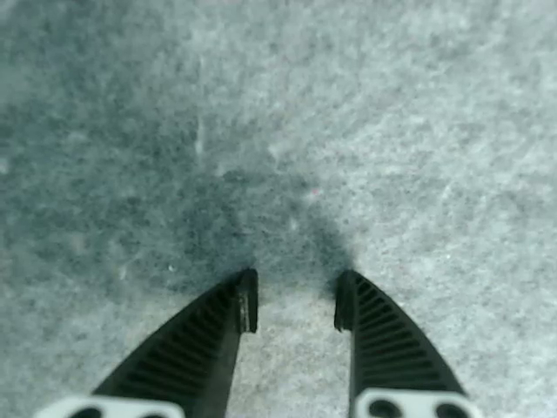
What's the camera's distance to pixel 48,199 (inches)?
4.5
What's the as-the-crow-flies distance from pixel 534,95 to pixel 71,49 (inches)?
5.0
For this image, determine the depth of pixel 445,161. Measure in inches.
4.4
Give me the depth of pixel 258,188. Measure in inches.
4.5
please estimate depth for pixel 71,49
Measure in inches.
4.2
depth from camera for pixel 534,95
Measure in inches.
4.2
